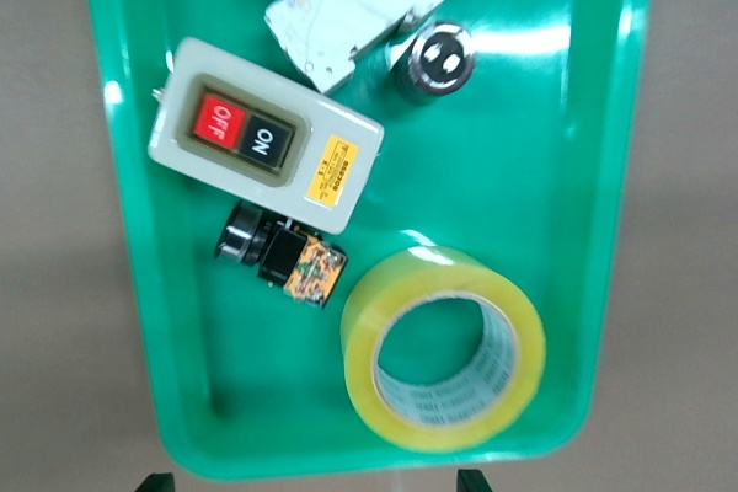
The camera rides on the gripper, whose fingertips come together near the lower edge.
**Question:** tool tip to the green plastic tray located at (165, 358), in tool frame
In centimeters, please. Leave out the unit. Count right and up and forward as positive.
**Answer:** (-9.1, 2.1, 10.1)

